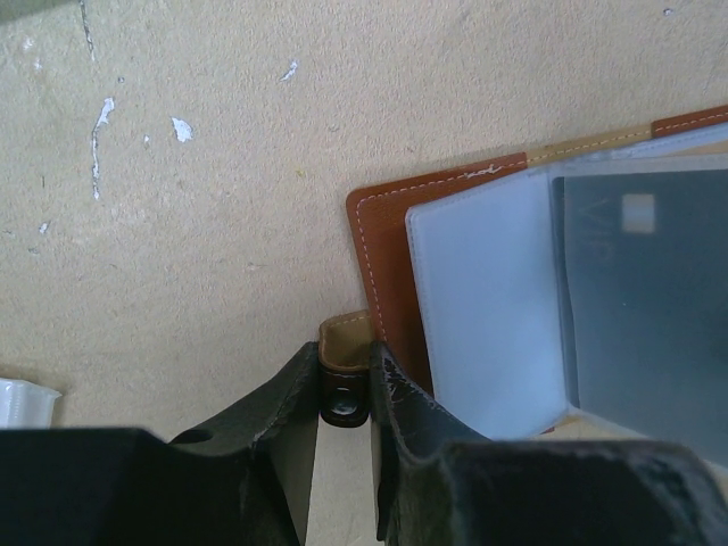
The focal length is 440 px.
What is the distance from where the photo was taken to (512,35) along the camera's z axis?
0.13 meters

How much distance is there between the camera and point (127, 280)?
0.466ft

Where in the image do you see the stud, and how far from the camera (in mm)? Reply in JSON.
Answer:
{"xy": [345, 387], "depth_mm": 128}

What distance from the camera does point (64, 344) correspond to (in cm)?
14.6

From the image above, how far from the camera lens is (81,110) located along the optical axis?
0.419ft

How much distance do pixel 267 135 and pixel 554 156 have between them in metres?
0.09

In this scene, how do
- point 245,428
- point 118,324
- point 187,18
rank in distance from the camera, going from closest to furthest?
point 245,428 → point 187,18 → point 118,324

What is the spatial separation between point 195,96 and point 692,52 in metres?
0.15

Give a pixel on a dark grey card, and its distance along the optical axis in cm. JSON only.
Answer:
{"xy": [648, 296], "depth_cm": 12.3}

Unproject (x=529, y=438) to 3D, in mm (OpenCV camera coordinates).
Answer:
(12, 12, 33)

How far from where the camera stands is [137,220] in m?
0.14

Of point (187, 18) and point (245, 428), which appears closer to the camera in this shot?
point (245, 428)

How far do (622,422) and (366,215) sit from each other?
0.11 m

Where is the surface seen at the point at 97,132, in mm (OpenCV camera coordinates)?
(-81, -43, 130)

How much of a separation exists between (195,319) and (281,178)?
0.06m

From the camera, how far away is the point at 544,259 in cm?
14.4

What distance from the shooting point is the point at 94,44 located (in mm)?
124

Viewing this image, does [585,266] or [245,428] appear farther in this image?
[585,266]

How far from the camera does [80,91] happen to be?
0.13m
